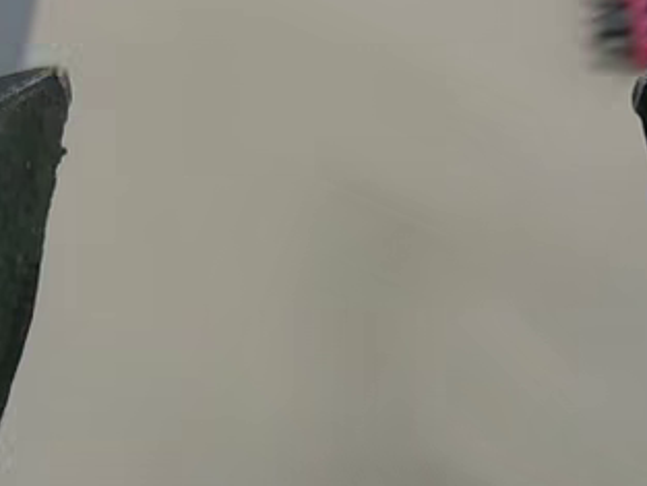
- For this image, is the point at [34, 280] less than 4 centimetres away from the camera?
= nope
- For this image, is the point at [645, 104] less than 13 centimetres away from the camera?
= yep
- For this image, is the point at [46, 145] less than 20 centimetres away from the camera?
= yep
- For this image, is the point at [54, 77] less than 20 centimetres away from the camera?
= yep
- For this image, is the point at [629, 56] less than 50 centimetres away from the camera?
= yep
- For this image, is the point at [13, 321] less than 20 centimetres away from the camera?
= yep
